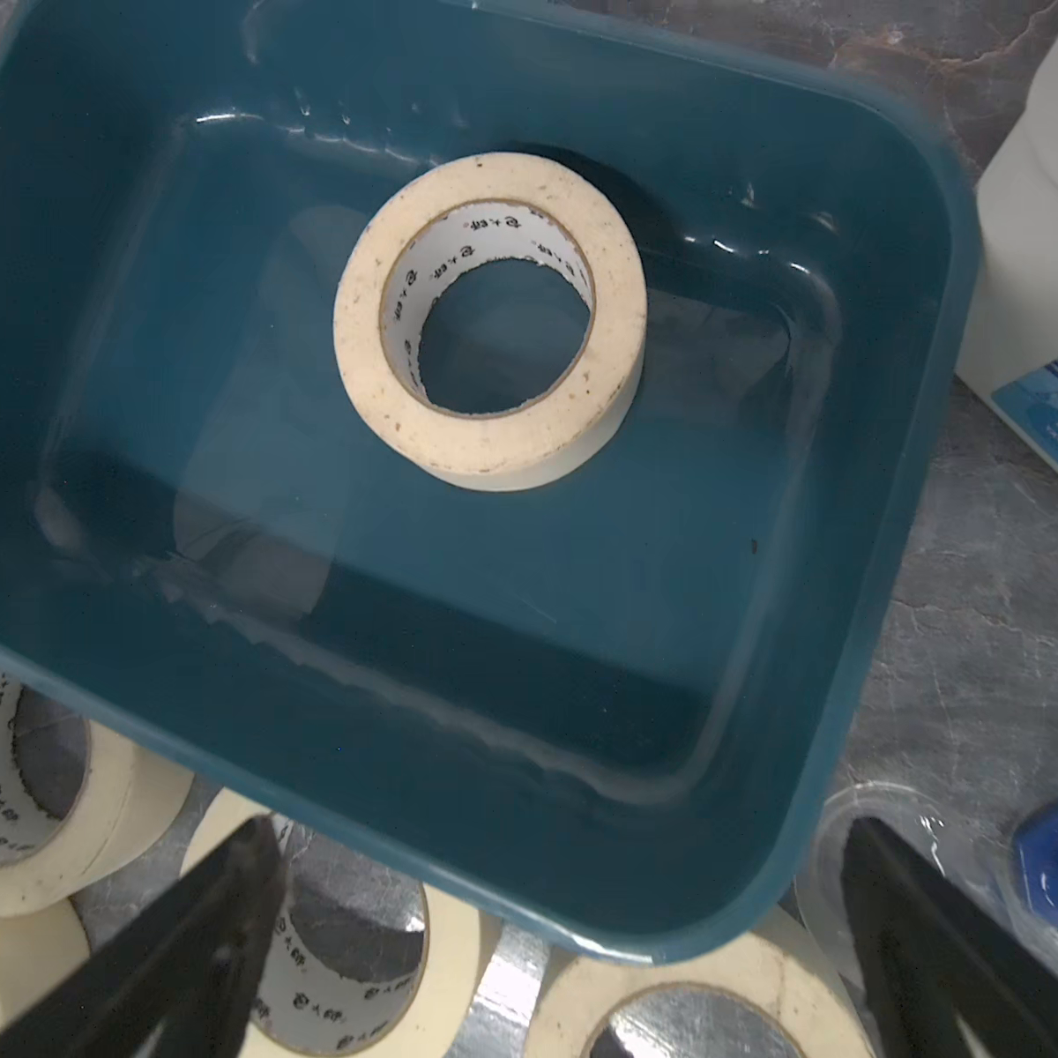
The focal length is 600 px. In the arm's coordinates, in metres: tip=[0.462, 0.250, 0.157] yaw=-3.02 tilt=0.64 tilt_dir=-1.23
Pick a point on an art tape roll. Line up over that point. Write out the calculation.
Art tape roll: at (492, 207)
Spot straight below the gripper: (614, 713)
Gap right in the image ≈ -0.043 m
Gap up in the image ≈ 0.177 m
Image right, in the arm's axes = (cos(yaw), sin(yaw)) = (cos(-3.02), sin(-3.02)) = (-0.993, -0.121)
Image up, in the arm's axes = (-sin(yaw), cos(yaw)) = (0.121, -0.993)
Move = gap right * image right + gap up * image up = -0.043 * (-0.993, -0.121) + 0.177 * (0.121, -0.993) = (0.064, -0.171) m
Target = tip + move = (0.462, 0.250) + (0.064, -0.171) = (0.526, 0.079) m
Length of the move = sqrt(0.064^2 + (-0.171)^2) = 0.183 m
Lined up already (within 0.02 m)? 0.183 >= 0.02, so no
